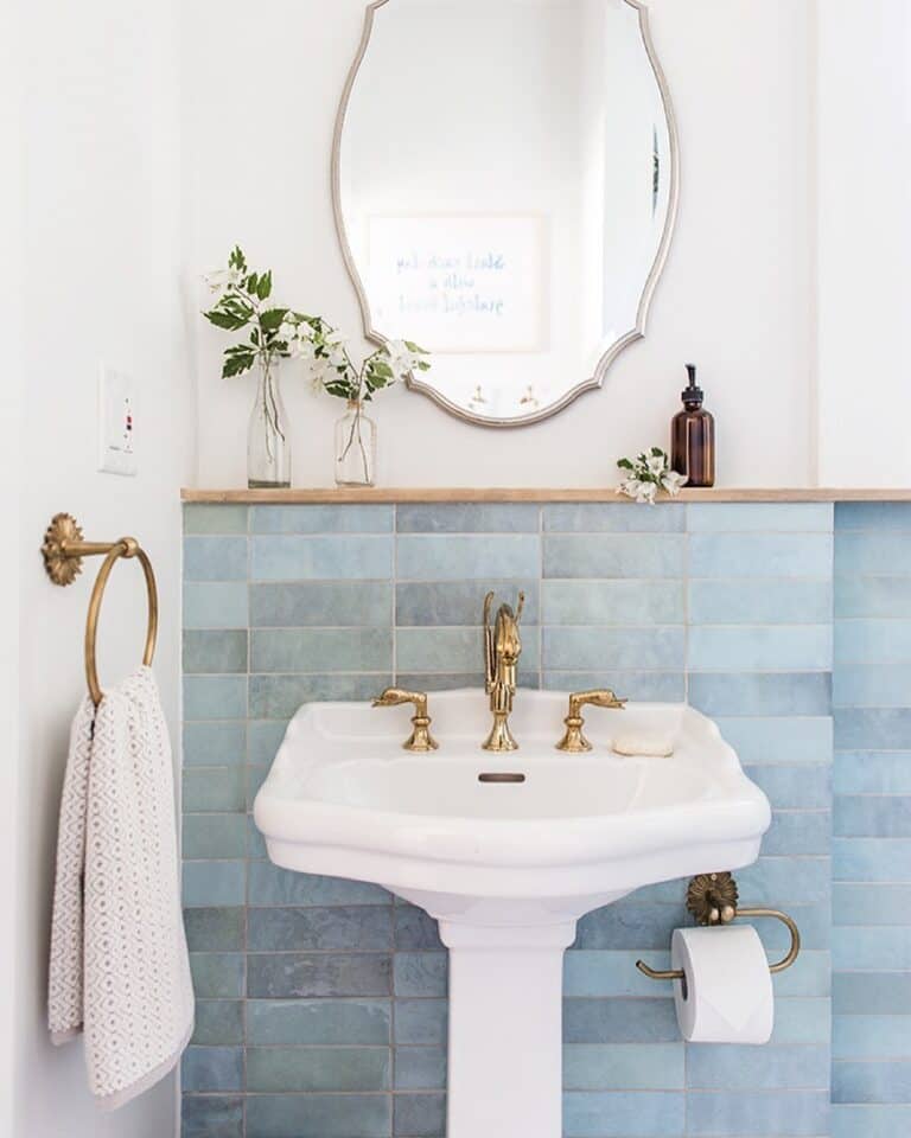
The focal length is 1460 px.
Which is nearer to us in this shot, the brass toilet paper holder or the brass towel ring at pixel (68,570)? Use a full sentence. In the comparison between the brass toilet paper holder and the brass towel ring at pixel (68,570), the closer to the camera is the brass towel ring.
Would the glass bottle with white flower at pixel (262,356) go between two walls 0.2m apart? Yes
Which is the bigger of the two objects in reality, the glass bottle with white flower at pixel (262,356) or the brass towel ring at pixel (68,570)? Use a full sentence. Comparing the glass bottle with white flower at pixel (262,356) with the brass towel ring at pixel (68,570) by longest dimension, the larger is the glass bottle with white flower.
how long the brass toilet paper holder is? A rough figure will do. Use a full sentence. Measured along its longest side, the brass toilet paper holder is about 0.2m.
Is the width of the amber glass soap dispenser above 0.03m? Yes
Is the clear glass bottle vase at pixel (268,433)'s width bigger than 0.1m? No
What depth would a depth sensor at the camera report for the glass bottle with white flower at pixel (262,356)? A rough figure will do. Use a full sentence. The glass bottle with white flower at pixel (262,356) appears at a camera distance of 2.0m.
